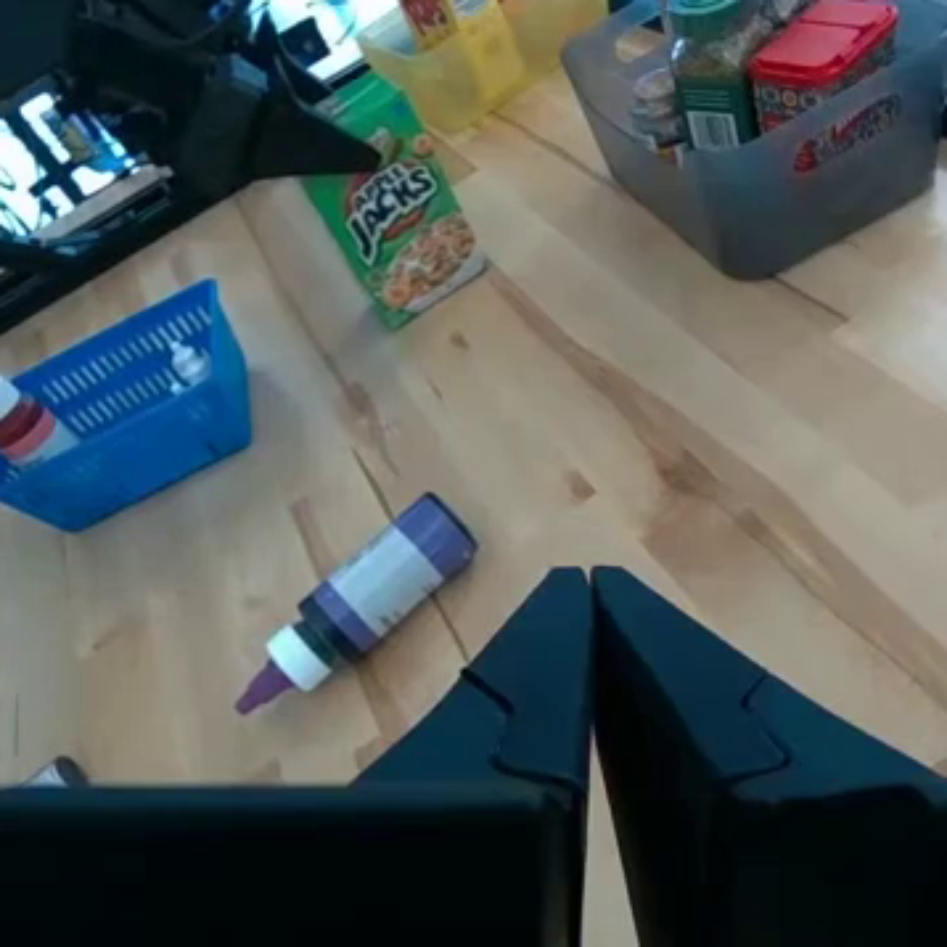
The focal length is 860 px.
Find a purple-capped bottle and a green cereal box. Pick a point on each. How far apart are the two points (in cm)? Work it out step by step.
Purple-capped bottle: at (416, 554), depth ≈ 36.1 cm
Green cereal box: at (395, 218), depth ≈ 48.1 cm
Offset across the image ≈ 17.9 cm
Depth offset = 48.1 − 36.1 = 12.0 cm
Straight-line distance = √(offset across the image² + depth offset²) = √(17.9² + 12.0²) = 21.6 cm
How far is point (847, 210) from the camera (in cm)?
41.8
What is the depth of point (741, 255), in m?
0.43
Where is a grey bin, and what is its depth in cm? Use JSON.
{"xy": [752, 210], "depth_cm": 40.3}
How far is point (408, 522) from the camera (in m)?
0.37
